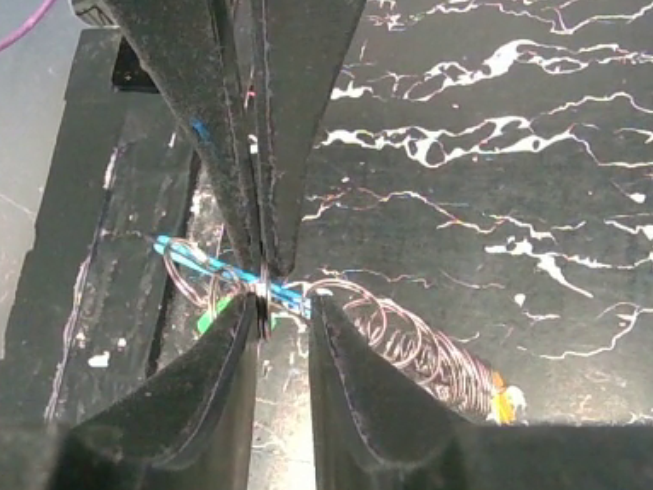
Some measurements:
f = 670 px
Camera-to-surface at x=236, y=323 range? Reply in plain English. It's 12.2 cm away.
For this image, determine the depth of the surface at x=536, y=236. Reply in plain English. Somewhere near 40.6 cm.
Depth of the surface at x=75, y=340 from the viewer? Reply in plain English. I'd say 46.3 cm.
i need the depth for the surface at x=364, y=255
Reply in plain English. That's 42.9 cm.
